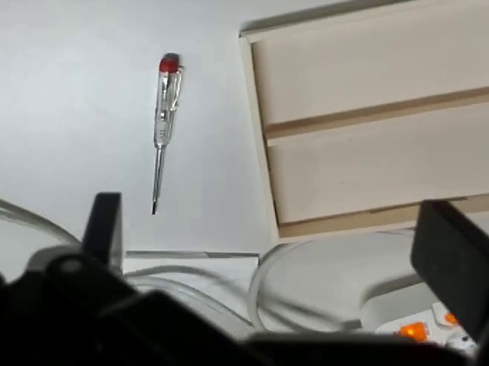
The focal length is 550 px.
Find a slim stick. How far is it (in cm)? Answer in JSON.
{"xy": [164, 114], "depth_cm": 46.0}
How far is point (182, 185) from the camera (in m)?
0.484
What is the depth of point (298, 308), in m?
0.519
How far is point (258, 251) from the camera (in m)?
0.502
